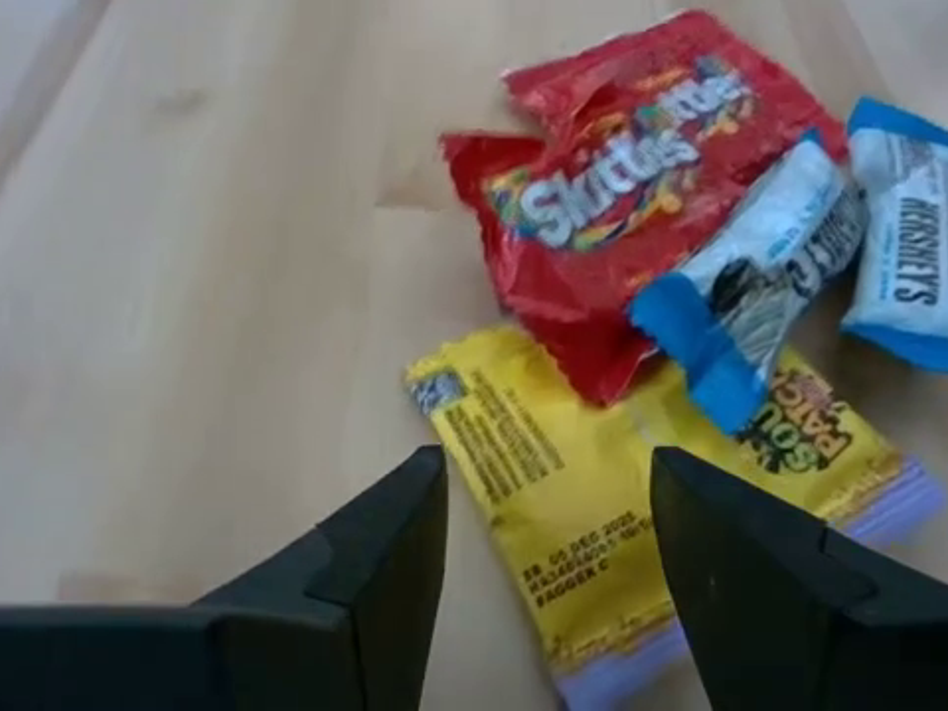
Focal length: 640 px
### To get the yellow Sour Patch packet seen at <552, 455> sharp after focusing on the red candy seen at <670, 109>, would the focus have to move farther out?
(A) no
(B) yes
A

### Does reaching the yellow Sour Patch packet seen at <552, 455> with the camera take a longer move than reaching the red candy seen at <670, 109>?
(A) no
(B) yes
A

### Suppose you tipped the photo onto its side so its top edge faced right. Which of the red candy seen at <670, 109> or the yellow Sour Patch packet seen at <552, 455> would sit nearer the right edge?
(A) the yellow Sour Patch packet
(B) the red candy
B

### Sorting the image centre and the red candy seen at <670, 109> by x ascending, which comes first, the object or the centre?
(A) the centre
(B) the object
A

